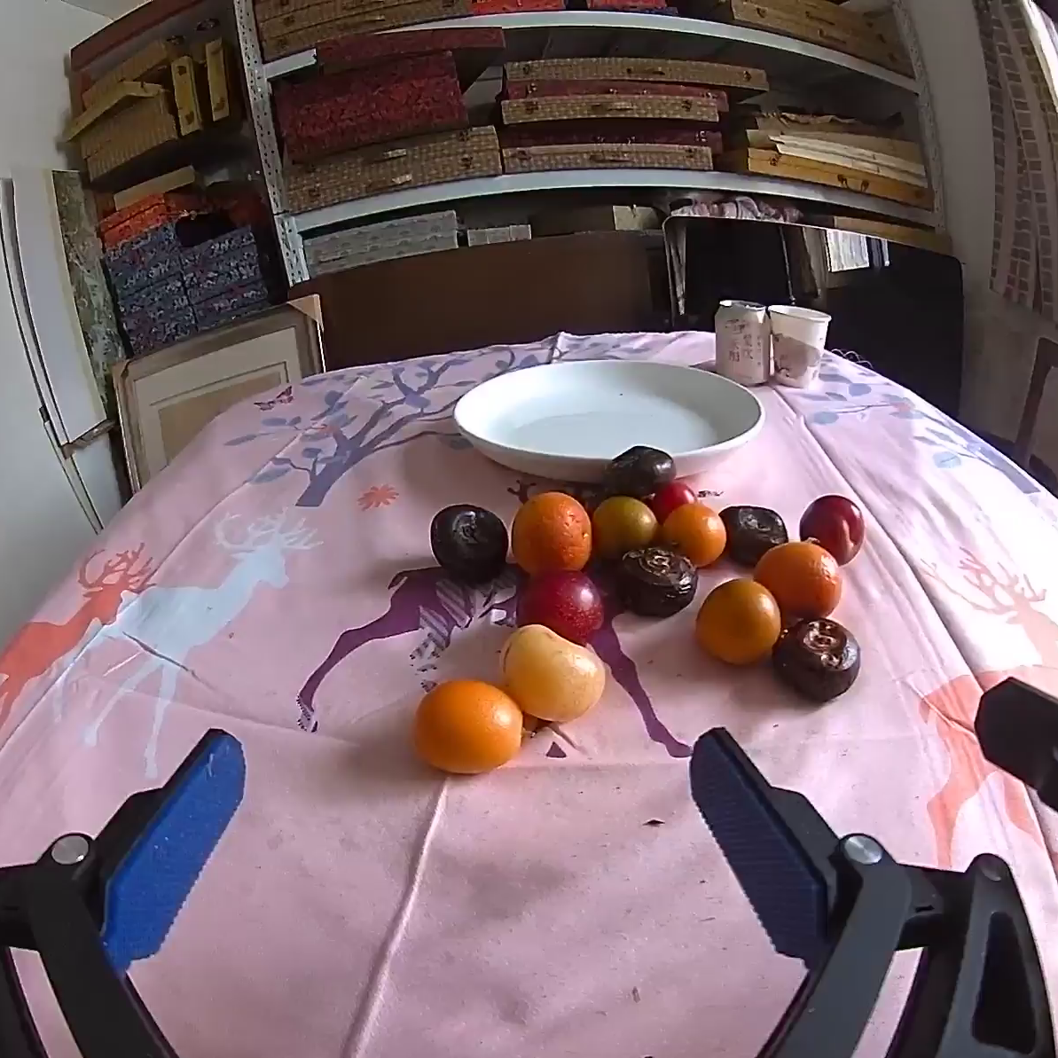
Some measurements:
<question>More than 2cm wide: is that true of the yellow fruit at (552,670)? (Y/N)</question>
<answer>Y</answer>
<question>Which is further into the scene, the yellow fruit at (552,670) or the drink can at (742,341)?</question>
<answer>drink can</answer>
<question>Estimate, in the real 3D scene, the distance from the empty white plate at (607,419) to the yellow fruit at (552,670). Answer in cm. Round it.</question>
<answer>33</answer>
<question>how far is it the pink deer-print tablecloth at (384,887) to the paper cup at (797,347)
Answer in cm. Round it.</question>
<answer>61</answer>
